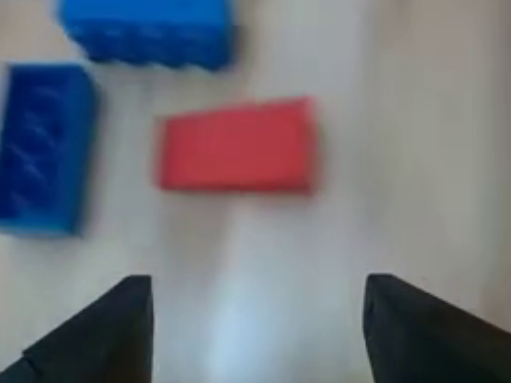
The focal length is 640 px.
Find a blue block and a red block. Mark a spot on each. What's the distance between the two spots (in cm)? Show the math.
Blue block: pixel (138, 20), depth ~ 23.2 cm
Red block: pixel (234, 148), depth ~ 23.1 cm
Difference in the image plane ~ 5.8 cm
Depth difference = 23.2 - 23.1 = 0.1 cm
Total distance = sqrt(difference in the image plane**2 + depth difference**2) = sqrt(5.8**2 + 0.1**2) = 5.8 cm
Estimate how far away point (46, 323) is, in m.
0.241
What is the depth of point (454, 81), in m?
0.239
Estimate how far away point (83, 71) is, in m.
0.243
